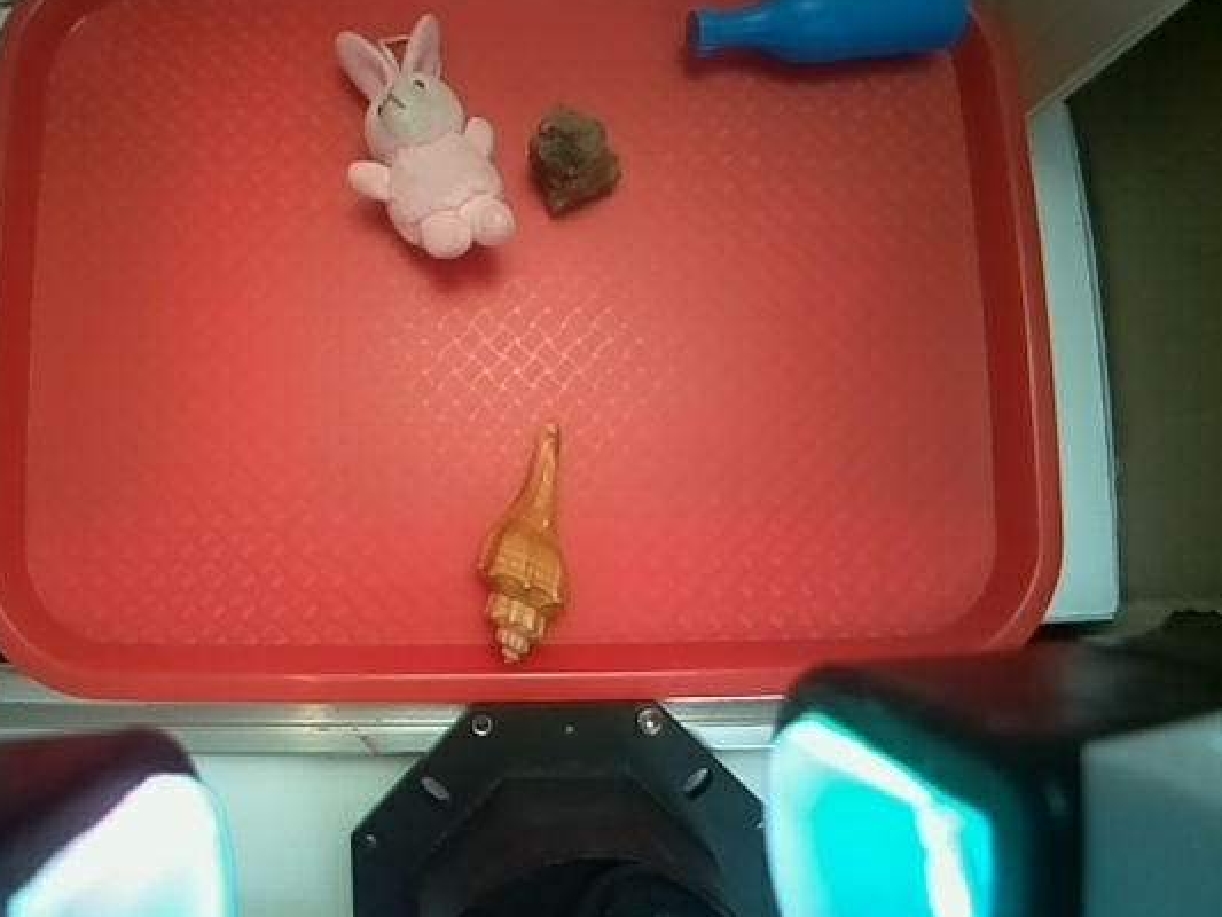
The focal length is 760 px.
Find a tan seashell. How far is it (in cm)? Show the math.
Pixel: (521, 551)
Edges: (485, 547), (558, 542)
Size in the image = √((558 − 485)² + (547 − 542)²) = 73 px
Real size ≈ 2.6 cm
Distance from the camera = focal length × real size ÷ size in the image = 760 × 2.6 ÷ 73 = 27.1 cm
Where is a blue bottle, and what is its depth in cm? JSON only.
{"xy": [835, 14], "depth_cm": 27.6}
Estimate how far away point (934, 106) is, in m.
0.302
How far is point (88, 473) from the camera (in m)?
0.288
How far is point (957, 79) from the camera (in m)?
0.303
